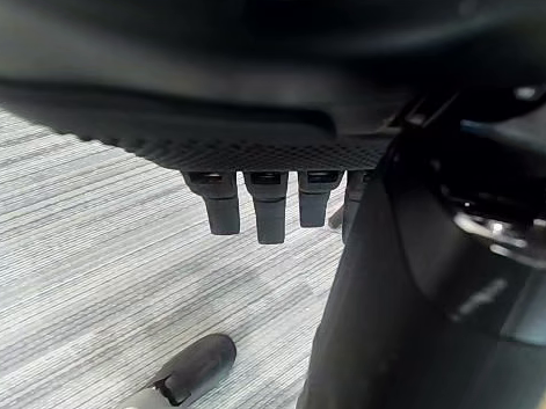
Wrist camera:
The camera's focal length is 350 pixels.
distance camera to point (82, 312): 562 millimetres
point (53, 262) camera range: 575 millimetres
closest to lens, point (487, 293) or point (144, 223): Point (487, 293)
